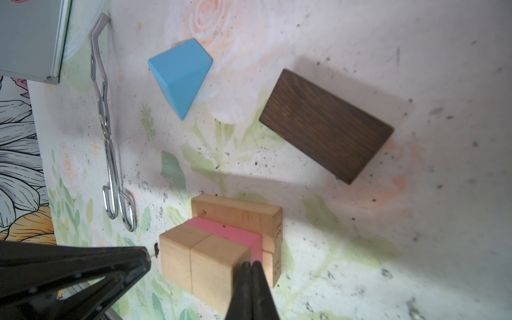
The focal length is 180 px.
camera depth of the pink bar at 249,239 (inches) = 4.4
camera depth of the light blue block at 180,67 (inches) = 5.1
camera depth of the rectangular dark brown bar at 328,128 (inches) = 3.5
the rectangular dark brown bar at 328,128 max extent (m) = 0.059
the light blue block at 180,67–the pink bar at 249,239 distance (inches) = 4.8
